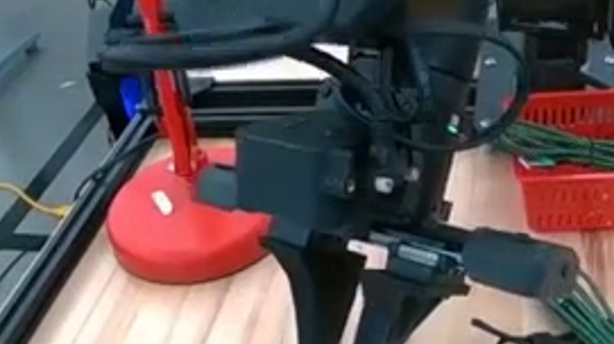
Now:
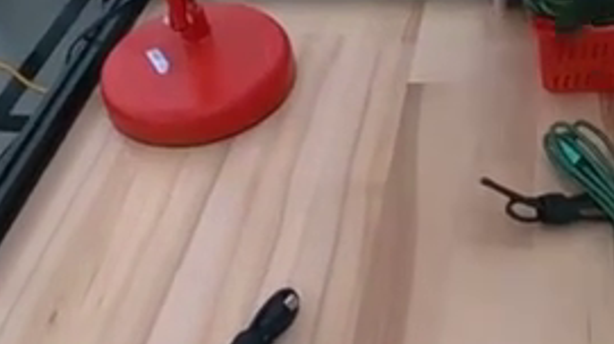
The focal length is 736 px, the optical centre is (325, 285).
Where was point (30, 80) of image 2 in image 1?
[35, 200]
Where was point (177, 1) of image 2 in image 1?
[182, 148]
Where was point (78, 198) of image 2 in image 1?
[81, 334]
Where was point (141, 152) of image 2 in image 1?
[144, 289]
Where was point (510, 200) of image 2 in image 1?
[500, 339]
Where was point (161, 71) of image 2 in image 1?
[165, 212]
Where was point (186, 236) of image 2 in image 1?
out of view
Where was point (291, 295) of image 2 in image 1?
out of view
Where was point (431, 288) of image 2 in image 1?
out of view
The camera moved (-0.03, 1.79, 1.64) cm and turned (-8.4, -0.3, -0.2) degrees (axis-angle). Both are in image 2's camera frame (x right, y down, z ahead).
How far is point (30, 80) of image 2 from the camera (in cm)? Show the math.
Same point in image 1: (35, 200)
Lens distortion: small
Corrected for the turn = (35, 200) rotated by (8.4, 0.3, 0.2) degrees = (32, 87)
Shift in y = 87 − 80 = 7 px, too small to triangulate
Depth ≈ 213.3 cm
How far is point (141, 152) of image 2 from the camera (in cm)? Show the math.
Same point in image 1: (144, 289)
Lens distortion: small
Corrected for the turn = (144, 289) rotated by (8.4, 0.3, 0.2) degrees = (146, 180)
Shift in y = 180 − 152 = 28 px
Pixels from centre = 180 − 285 = -105 px
Depth = (focal length × move down − pixels from centre × move ahead) / shift = (736 × 1.79 − (-105) × 1.64) / 28 = (1317.44 − (-172.2)) / 28 = 1489.64 / 28 = 53.2 cm
